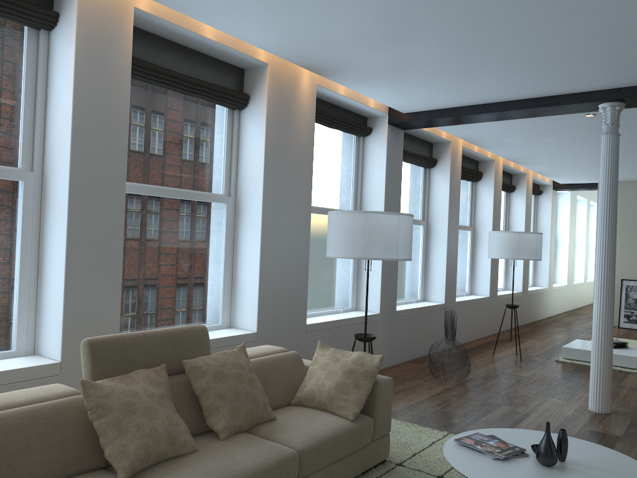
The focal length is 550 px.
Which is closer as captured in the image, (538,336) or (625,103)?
(625,103)

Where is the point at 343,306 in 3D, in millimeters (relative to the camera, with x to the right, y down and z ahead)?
(286, 786, 6423)

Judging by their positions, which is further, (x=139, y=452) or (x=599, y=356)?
(x=599, y=356)

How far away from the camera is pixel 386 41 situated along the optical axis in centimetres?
412

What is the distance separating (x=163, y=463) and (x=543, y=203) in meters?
11.7

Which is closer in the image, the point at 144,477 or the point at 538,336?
the point at 144,477

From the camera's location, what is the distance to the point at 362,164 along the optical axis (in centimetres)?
665

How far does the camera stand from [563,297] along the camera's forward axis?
536 inches

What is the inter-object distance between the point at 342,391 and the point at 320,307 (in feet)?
8.44

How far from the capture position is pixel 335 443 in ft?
10.4

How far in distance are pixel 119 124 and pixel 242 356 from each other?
1.72m

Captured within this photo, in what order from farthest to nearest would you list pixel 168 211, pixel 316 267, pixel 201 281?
pixel 316 267 → pixel 201 281 → pixel 168 211

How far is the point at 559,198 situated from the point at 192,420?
13118 millimetres

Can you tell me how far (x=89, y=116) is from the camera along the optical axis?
11.4ft

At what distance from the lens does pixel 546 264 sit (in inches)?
491

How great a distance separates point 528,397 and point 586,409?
1.77 feet

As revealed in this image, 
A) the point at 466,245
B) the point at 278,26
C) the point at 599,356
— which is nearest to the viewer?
the point at 278,26

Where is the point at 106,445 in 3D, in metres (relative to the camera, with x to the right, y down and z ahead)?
(-0.95, 0.92, 2.46)

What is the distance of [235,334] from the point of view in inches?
181

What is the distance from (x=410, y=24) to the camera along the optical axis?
3.79 m

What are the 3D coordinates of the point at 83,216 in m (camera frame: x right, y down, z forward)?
(-1.48, -0.14, 3.46)

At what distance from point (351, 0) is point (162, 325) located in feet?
9.11

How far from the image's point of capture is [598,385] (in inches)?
203
